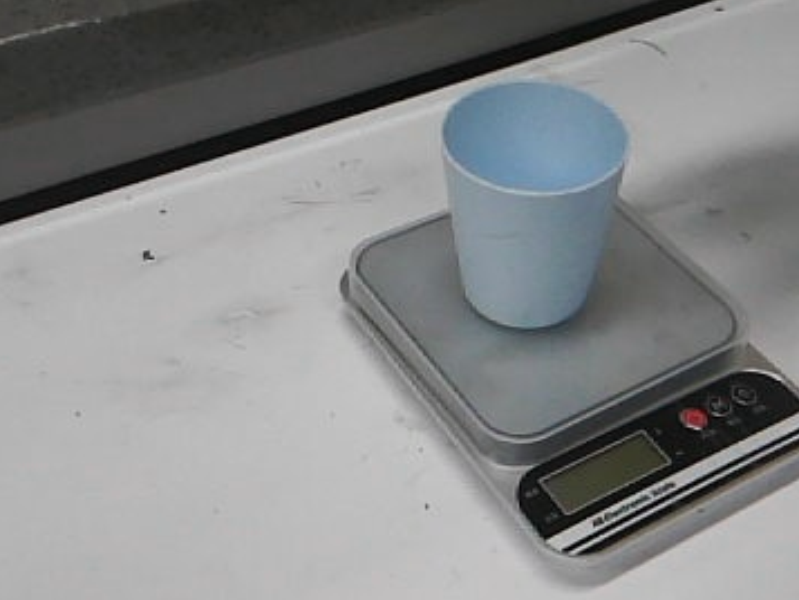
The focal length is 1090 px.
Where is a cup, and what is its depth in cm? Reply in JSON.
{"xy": [538, 151], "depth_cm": 46.7}
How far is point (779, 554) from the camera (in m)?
0.452
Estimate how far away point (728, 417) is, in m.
0.471
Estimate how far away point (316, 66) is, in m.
0.616
